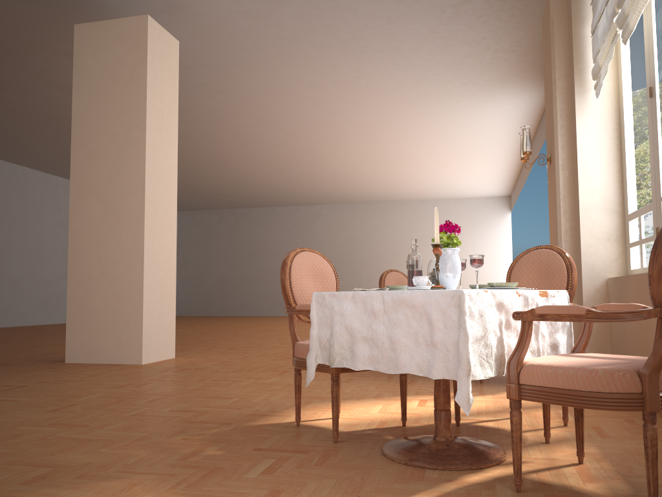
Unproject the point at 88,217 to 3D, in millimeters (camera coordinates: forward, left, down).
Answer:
(5988, 2529, -400)

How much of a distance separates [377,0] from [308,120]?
446 centimetres

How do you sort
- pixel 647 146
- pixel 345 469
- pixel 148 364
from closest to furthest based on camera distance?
pixel 345 469
pixel 647 146
pixel 148 364

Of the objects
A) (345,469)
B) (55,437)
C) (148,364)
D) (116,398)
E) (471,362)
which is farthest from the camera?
(148,364)

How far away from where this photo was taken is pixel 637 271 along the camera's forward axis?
447cm

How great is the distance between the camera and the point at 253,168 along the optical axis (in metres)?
14.8

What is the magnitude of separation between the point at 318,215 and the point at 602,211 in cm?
1608

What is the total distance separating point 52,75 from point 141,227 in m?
4.30

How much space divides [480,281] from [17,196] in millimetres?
13881

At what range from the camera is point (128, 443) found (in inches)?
102

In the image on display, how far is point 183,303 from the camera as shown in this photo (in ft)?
71.2

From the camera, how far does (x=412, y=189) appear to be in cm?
1785

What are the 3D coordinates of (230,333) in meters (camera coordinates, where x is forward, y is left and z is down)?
(10.68, 1.87, 1.45)

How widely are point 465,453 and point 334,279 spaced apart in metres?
1.25

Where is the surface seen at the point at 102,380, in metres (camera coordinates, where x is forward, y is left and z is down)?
(4.65, 1.85, 1.01)

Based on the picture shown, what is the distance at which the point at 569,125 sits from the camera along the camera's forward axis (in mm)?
5142

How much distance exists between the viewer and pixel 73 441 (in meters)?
2.64

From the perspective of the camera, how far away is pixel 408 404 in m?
3.51

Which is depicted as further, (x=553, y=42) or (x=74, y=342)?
(x=74, y=342)

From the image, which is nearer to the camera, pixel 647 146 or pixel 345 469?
pixel 345 469

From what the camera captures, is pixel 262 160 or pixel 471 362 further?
pixel 262 160

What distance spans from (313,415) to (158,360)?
3.32 metres

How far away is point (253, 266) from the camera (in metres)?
21.1
